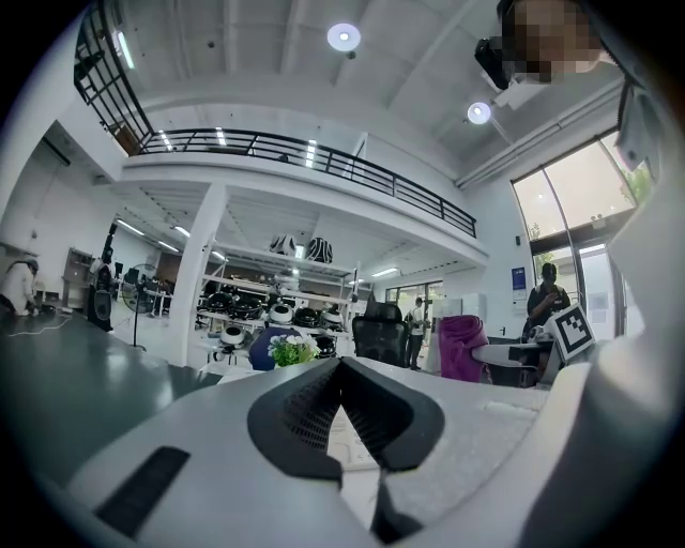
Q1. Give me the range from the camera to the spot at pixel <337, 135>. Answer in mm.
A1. Roughly 3925 mm

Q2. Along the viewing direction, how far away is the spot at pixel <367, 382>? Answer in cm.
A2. Roughly 7.9 cm

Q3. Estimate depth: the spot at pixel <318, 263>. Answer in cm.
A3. Roughly 202.5 cm

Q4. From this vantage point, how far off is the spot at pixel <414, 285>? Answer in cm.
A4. Roughly 495.4 cm

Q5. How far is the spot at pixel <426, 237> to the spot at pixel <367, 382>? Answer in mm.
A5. Roughly 2892 mm

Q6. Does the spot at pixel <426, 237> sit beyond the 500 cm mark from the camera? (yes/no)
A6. No

